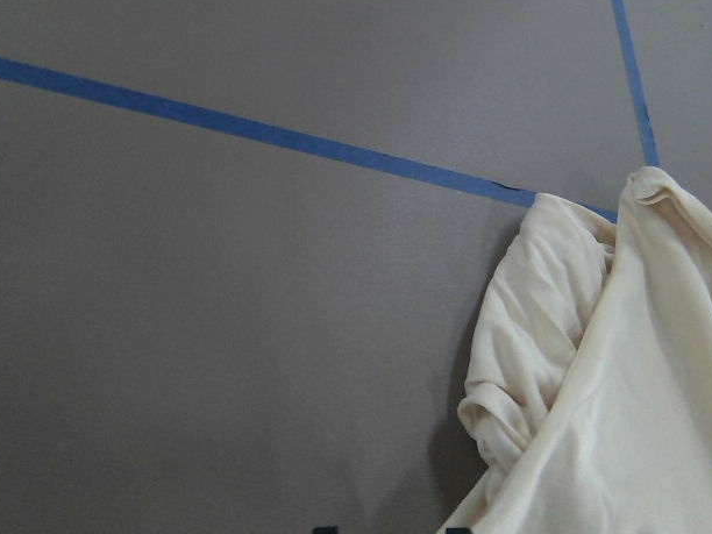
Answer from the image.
- Given 40 centimeters, is the spot at [419, 454] nearer the camera than that?
A. No
B. Yes
- B
- If you measured straight from the spot at [524, 23] to the spot at [239, 512] with a ruler, what would you get?
A. 15.3 centimeters
B. 109.0 centimeters
C. 29.5 centimeters
D. 56.7 centimeters
- C
- For the log: distance between the spot at [470, 38] and the spot at [136, 325]?
A. 13.2 centimeters
B. 22.7 centimeters
- B
- What is the depth value of the spot at [355, 398]?
A. 67.4 centimeters
B. 36.8 centimeters
C. 20.1 centimeters
D. 123.5 centimeters
- C
- How far away from the viewer does the spot at [525, 41] sit?
A. 30.8 centimeters
B. 49.4 centimeters
- A
